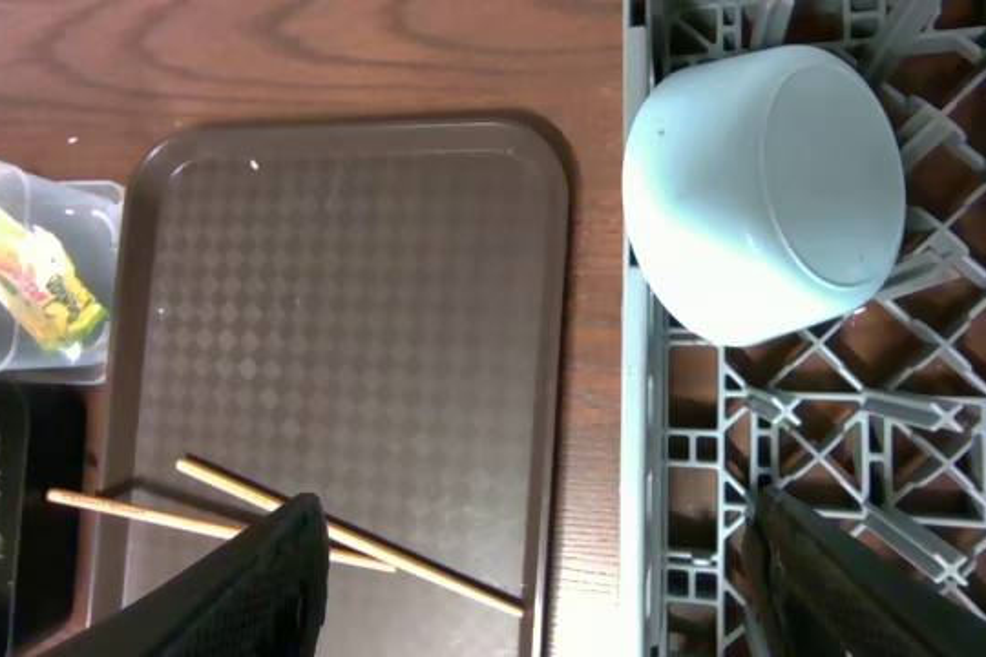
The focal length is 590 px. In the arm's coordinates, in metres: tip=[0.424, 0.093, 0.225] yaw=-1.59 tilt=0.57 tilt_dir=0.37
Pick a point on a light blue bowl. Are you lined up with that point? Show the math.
Light blue bowl: pixel (764, 183)
Going straight down, the gripper lands at: (614, 451)
Gap right in the picture ≈ 0.052 m
Gap up in the picture ≈ 0.091 m
Picture right, in the arm's axes = (cos(yaw), sin(yaw)) = (cos(-1.59), sin(-1.59)) = (-0.019, -1.000)
Picture up, in the arm's axes = (-sin(yaw), cos(yaw)) = (1.000, -0.019)
Move = gap right × picture right + gap up × picture up = 0.052 × (-0.019, -1.000) + 0.091 × (1.000, -0.019) = (0.090, -0.054) m
New position = tip + move = (0.424, 0.093) + (0.090, -0.054) = (0.514, 0.039) m
Length of the move = √(0.090² + (-0.054)²) = 0.105 m
Lined up (within 0.02 m)? 0.105 ≥ 0.02, so no
